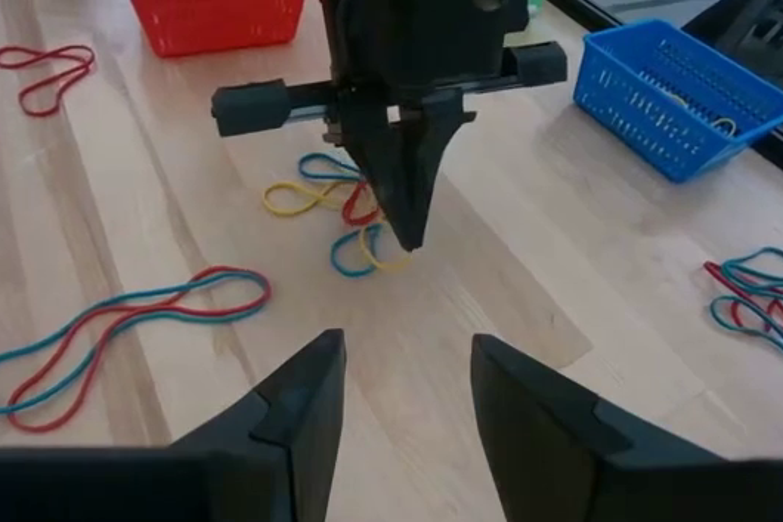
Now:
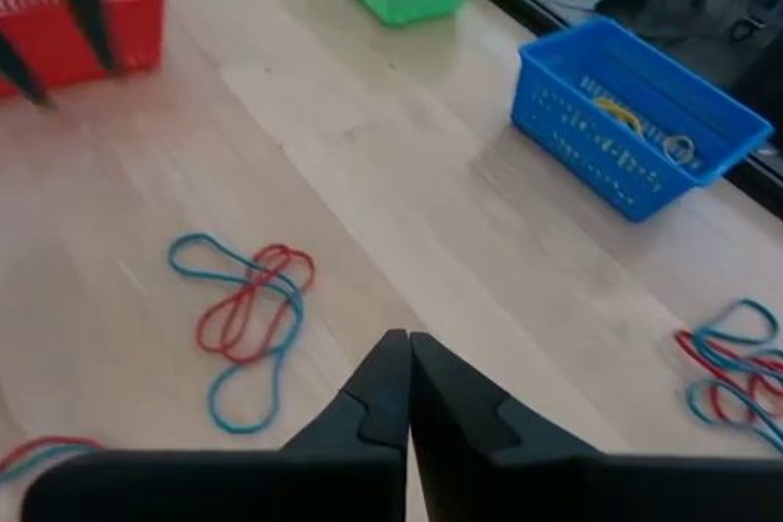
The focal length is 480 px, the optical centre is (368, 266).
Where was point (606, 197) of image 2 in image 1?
[652, 161]
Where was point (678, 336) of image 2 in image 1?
[708, 266]
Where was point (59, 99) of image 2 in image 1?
[221, 61]
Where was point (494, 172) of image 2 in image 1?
[556, 136]
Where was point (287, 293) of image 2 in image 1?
hidden
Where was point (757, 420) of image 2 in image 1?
[771, 331]
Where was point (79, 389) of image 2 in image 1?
[243, 242]
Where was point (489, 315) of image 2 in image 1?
[546, 233]
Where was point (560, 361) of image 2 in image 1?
[603, 271]
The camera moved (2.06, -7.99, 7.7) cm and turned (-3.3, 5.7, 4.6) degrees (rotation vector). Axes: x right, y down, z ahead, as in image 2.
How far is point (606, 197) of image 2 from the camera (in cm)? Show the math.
In image 1: (652, 161)
Lens distortion: small
Corrected for the turn = (652, 161) rotated by (3.3, -5.7, -4.6) degrees = (585, 118)
Shift in y = 118 − 197 = -79 px
Pixels from centre = 118 − 266 = -148 px
Depth = (focal length × move down − pixels from centre × move ahead) ÷ shift = (480 × (-7.99) − (-148) × 7.7) ÷ (-79) = (-3835.2 − (-1139.6)) ÷ (-79) = -2695.6 ÷ (-79) = 34.1 cm
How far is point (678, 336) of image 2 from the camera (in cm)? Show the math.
In image 1: (708, 266)
Lens distortion: small
Corrected for the turn = (708, 266) rotated by (3.3, -5.7, -4.6) degrees = (640, 215)
Shift in y = 215 − 336 = -121 px
Pixels from centre = 215 − 266 = -51 px
Depth = (focal length × move down − pixels from centre × move ahead) ÷ shift = (480 × (-7.99) − (-51) × 7.7) ÷ (-121) = (-3835.2 − (-392.7)) ÷ (-121) = -3442.5 ÷ (-121) = 28.5 cm
